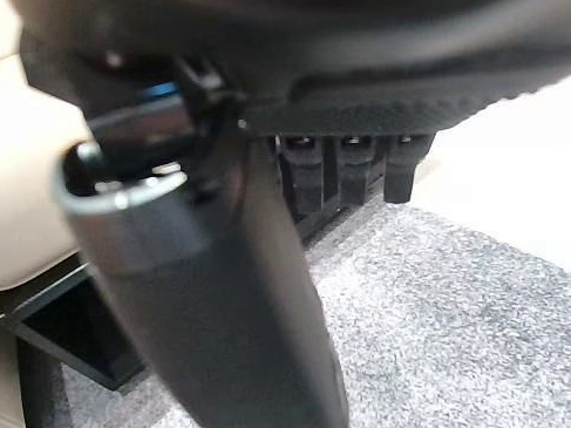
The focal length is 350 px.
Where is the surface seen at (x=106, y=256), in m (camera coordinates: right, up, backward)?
(-0.030, -0.007, -0.063)

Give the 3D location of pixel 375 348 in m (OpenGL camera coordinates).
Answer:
(0.115, -0.173, -0.439)

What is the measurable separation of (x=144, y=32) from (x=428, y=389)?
0.44 metres

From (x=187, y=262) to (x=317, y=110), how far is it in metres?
0.04

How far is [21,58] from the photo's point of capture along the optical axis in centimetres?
6.3

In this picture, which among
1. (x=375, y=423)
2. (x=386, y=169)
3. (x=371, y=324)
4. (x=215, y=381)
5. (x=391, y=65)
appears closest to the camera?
(x=391, y=65)

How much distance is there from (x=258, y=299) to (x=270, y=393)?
1.00 inches

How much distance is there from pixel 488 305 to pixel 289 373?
44.9 cm

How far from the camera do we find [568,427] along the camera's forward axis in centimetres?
32.1

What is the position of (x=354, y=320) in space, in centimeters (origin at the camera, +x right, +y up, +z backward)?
(9.5, -14.7, -47.7)

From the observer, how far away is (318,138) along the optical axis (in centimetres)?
10.3

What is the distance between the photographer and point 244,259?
0.226 feet

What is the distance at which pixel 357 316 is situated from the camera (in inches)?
18.91

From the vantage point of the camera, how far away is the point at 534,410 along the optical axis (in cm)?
34.1

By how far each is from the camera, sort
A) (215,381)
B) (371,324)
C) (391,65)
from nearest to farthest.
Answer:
(391,65) → (215,381) → (371,324)

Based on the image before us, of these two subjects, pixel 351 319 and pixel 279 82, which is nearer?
pixel 279 82

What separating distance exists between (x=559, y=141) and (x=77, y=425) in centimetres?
90.1

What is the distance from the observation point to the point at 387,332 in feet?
1.48

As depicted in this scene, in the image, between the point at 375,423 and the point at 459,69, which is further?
the point at 375,423

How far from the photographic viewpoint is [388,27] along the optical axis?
0.05 metres

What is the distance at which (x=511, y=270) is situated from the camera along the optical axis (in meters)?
0.46

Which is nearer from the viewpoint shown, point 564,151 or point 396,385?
point 396,385

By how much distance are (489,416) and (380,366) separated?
0.414 feet
